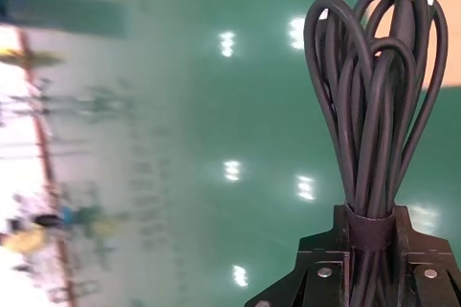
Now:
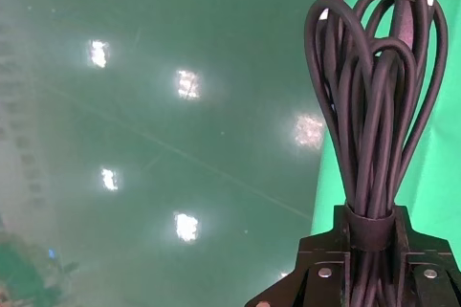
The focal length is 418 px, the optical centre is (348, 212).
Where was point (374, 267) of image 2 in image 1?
moved
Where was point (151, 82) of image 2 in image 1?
hidden
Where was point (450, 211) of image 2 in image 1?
out of view
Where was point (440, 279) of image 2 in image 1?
on the gripper
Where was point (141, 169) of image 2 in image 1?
hidden
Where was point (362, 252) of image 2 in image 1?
moved
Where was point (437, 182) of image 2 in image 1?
out of view
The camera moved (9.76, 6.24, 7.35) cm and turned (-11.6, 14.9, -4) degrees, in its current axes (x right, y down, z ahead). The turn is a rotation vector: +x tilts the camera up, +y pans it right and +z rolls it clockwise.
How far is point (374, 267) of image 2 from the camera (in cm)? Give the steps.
Same point in image 1: it moved, so can't triangulate
Depth by eye ≈ 15.4 cm
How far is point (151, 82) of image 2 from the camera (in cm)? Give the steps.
Same point in image 1: hidden, so can't triangulate
Depth by eye ≈ 56.9 cm
